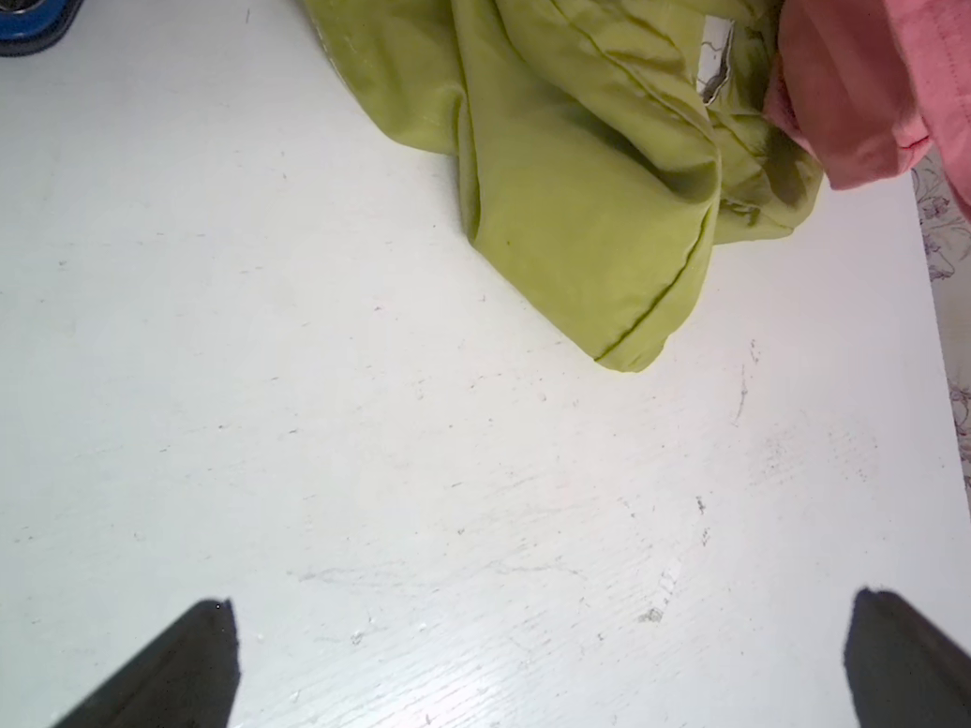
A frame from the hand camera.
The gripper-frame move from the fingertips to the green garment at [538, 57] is 0 centimetres left, 4 centimetres up and 22 centimetres forward.
